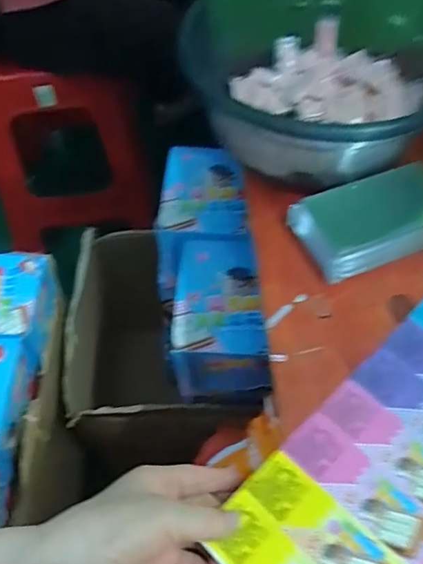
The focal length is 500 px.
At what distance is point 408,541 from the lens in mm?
307

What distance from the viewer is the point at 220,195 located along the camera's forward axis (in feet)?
2.314

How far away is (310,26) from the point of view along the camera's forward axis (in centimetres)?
59.0

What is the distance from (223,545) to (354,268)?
249 mm

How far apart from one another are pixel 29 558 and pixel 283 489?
16.8 centimetres

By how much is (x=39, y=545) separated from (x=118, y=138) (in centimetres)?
118.8

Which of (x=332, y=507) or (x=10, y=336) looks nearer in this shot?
(x=332, y=507)

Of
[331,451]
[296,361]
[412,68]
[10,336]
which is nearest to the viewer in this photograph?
[331,451]

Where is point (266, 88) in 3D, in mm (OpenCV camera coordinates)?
(58, -205, 560)

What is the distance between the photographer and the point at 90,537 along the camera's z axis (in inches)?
10.43

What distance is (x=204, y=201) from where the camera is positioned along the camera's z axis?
0.697 metres

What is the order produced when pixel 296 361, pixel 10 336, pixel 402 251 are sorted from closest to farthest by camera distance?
pixel 296 361 < pixel 402 251 < pixel 10 336

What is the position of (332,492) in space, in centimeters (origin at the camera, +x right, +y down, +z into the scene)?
(8.3, 14.5, 33.0)

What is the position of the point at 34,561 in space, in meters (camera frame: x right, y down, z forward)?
(-0.097, 0.153, 0.256)

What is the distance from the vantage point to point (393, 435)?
0.351 metres

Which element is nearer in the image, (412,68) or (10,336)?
(412,68)

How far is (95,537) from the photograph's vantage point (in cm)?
26.5

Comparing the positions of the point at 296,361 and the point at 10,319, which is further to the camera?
the point at 10,319

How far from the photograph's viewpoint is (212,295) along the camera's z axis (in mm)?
602

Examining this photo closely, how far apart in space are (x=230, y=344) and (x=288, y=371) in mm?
180

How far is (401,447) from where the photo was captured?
1.137 feet

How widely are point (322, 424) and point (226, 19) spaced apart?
0.421m

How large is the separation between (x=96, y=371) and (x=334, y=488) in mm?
787
